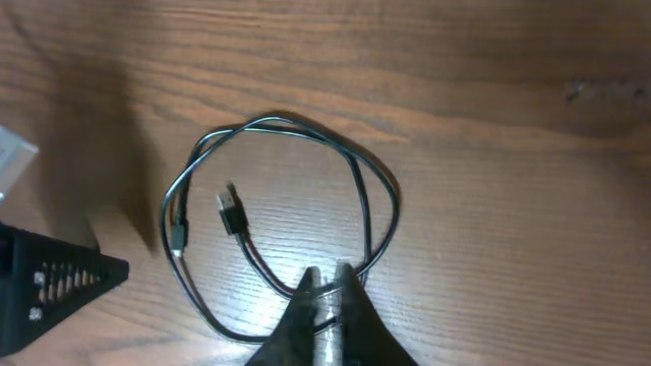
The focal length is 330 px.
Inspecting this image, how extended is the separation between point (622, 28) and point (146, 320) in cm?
41.6

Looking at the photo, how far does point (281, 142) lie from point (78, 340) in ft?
0.86

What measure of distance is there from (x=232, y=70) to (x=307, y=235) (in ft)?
0.47

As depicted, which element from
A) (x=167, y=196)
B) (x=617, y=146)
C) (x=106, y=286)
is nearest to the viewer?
(x=617, y=146)

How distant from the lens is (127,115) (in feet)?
0.93

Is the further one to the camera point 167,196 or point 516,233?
point 167,196

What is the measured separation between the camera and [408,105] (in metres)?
0.24

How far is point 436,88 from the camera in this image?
0.23 metres

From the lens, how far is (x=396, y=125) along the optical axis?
0.791 ft

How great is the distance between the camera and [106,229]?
0.950 ft

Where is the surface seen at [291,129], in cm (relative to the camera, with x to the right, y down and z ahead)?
(-2.4, -4.0, 25.5)

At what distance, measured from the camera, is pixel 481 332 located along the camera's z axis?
23.3 centimetres

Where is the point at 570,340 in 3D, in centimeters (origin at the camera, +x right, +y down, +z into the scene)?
(16.9, 10.8, 22.2)

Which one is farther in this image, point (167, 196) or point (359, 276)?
point (167, 196)

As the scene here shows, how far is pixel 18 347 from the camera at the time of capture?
182 millimetres

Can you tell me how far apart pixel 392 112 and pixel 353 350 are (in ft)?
0.66

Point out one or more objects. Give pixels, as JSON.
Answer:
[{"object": "cable", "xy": [275, 119]}]

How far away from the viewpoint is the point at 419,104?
237 millimetres
